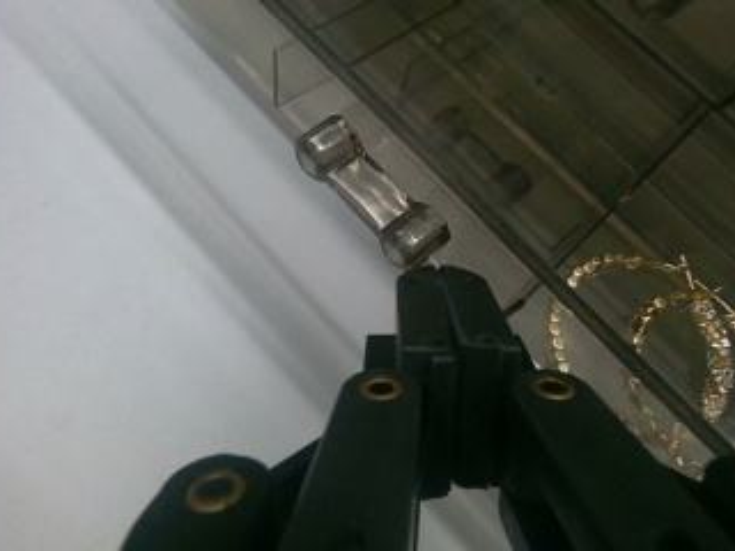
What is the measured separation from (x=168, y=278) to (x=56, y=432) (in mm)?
45

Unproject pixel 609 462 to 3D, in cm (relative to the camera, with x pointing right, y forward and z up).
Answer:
(2.7, 5.5, -2.1)

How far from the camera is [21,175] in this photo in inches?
5.57

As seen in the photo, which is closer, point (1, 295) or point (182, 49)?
point (1, 295)

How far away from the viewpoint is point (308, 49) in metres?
0.172

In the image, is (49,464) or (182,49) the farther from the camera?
(182,49)

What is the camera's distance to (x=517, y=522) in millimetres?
69

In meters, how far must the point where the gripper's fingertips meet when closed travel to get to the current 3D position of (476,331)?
0.036

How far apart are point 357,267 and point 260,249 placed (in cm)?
2.8

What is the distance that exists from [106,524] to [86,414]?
0.026 m

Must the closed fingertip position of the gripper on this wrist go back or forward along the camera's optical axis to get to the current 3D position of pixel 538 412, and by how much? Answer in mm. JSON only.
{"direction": "back", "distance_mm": 48}

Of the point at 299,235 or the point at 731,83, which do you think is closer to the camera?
the point at 731,83

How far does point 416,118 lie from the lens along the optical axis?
163 mm

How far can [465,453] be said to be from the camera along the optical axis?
0.075m

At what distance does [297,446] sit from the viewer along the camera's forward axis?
0.414ft

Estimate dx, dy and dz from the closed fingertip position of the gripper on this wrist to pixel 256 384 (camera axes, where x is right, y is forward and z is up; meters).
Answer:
(-0.041, 0.018, -0.022)

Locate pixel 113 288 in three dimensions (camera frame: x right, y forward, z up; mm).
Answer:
(-67, 134, -3)

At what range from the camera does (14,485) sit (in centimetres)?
11.3

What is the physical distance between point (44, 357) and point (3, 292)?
0.068ft

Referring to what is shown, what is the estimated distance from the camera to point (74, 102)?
0.502 ft

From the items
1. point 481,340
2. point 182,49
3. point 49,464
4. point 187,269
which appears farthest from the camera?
point 182,49

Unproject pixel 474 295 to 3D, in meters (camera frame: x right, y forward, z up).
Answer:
(0.019, 0.089, -0.003)

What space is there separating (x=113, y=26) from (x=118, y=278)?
0.091m

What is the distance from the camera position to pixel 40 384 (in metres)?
0.122

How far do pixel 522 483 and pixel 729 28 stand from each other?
8.9cm

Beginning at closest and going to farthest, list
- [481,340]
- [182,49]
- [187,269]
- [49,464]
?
1. [481,340]
2. [49,464]
3. [187,269]
4. [182,49]

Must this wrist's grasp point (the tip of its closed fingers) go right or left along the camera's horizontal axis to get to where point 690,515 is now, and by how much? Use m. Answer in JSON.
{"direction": "right", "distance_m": 0.019}
